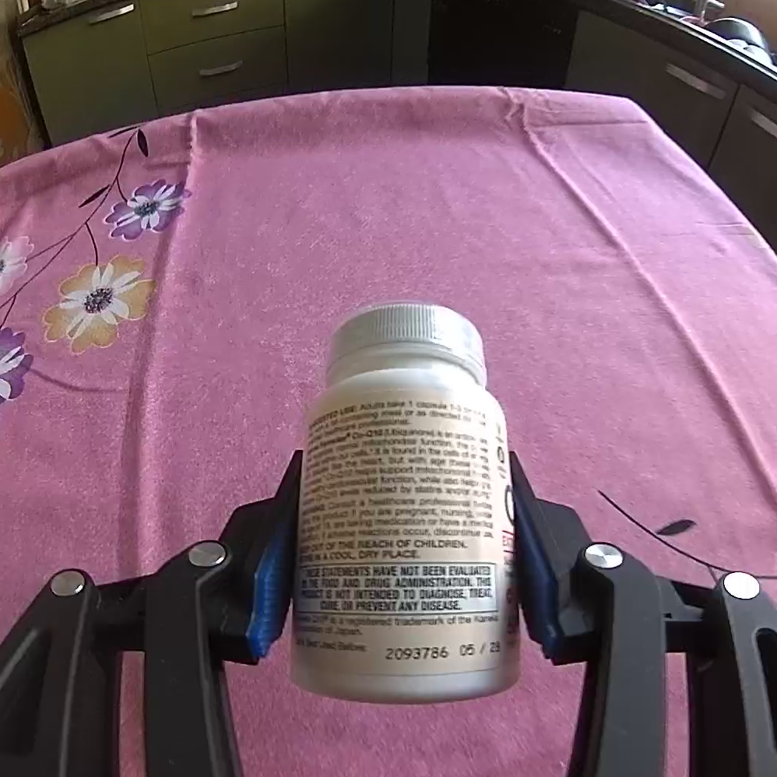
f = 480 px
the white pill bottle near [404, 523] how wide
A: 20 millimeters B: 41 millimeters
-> B
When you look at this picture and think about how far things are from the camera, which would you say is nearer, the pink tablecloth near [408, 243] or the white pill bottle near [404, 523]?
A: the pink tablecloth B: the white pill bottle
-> B
